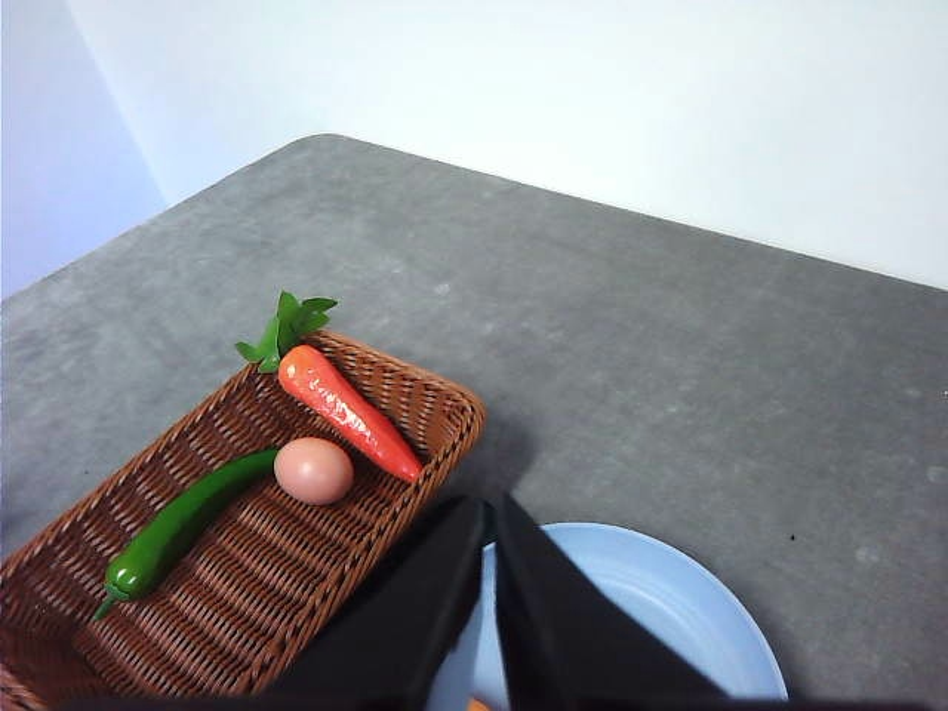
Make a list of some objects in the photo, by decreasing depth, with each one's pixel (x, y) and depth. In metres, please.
1. orange object: [305, 374]; 0.482 m
2. red carrot: [305, 374]; 0.482 m
3. pink egg: [313, 470]; 0.439 m
4. brown woven basket: [273, 569]; 0.430 m
5. green chili pepper: [160, 545]; 0.414 m
6. blue plate: [674, 597]; 0.376 m

